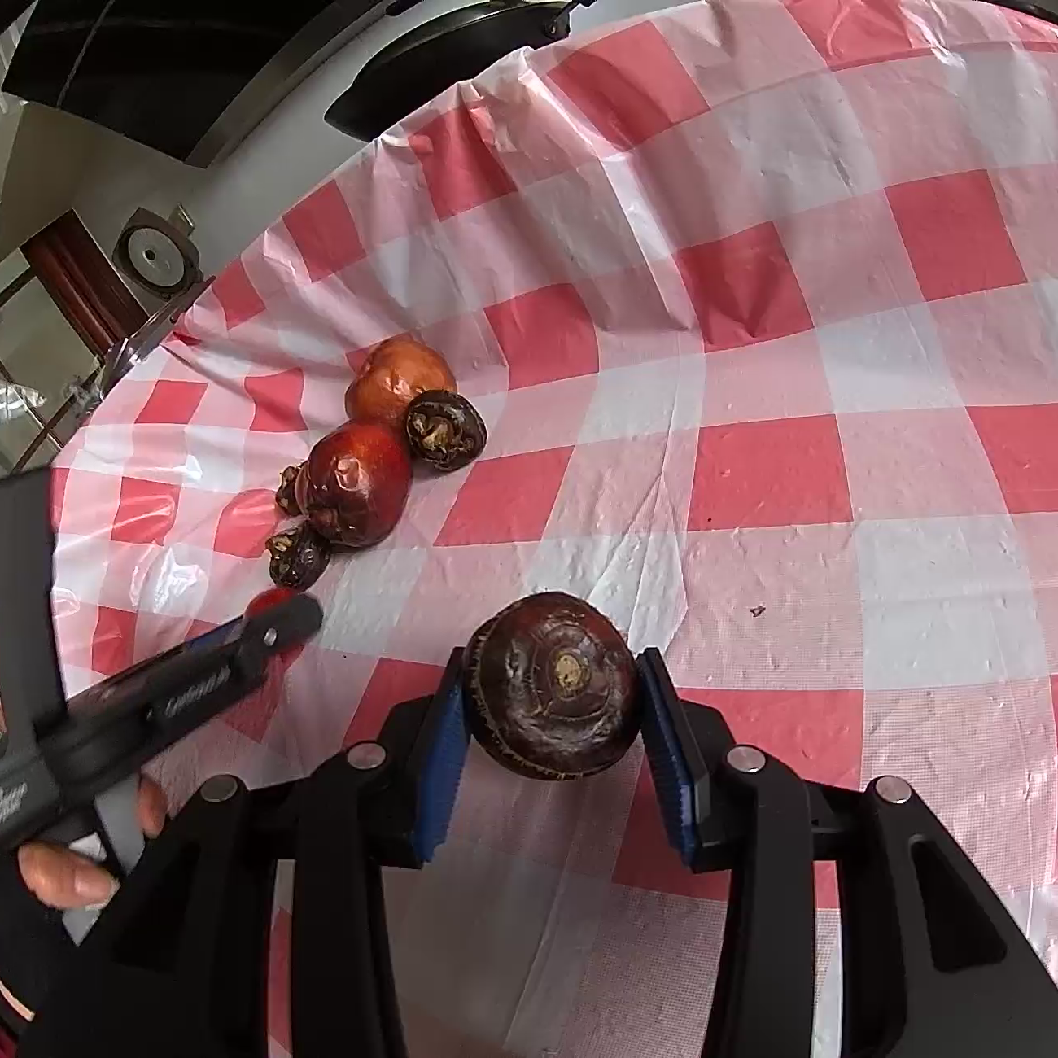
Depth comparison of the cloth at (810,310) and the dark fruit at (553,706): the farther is the cloth.
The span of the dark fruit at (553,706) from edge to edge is 3.8 cm.
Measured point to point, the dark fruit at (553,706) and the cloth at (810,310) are 20.7 cm apart.
